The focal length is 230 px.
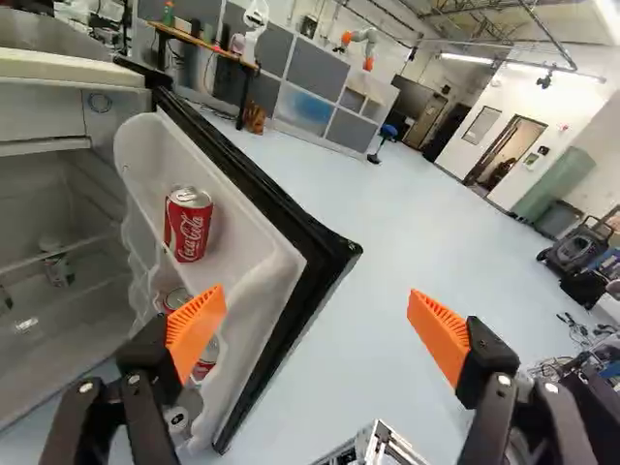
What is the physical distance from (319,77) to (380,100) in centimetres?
104.5

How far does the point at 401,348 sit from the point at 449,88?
922.8 cm

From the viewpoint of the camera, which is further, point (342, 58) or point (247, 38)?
point (342, 58)

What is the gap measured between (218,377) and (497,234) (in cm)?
484.4

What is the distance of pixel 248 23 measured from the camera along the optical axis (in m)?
2.199

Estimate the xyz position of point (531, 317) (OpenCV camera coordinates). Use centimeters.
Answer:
(194.8, 69.2, 209.1)

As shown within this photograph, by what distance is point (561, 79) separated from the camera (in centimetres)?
503.5

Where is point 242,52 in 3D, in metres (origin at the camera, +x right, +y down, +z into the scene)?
(-0.845, -2.082, 2.506)

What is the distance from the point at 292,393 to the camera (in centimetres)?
84.0

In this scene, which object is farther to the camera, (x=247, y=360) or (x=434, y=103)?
(x=434, y=103)

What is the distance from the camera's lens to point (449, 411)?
40.83 inches

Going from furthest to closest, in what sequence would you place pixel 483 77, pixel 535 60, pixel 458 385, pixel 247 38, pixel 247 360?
pixel 483 77, pixel 535 60, pixel 247 38, pixel 247 360, pixel 458 385

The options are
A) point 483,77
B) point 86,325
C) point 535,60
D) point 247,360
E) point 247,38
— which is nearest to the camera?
point 247,360

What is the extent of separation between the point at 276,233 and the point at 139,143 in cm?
30.6

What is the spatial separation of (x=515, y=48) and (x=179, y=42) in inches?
286.14

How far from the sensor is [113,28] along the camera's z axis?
2.021 metres

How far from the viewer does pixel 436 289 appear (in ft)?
5.990

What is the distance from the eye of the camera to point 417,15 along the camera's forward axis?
258.00 inches

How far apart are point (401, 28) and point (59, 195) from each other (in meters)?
9.338

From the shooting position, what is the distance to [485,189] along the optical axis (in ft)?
21.424

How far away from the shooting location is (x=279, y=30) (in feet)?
9.140

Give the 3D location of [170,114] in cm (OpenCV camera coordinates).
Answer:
(-24.2, -20.6, 37.0)

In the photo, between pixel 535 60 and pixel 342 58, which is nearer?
pixel 342 58
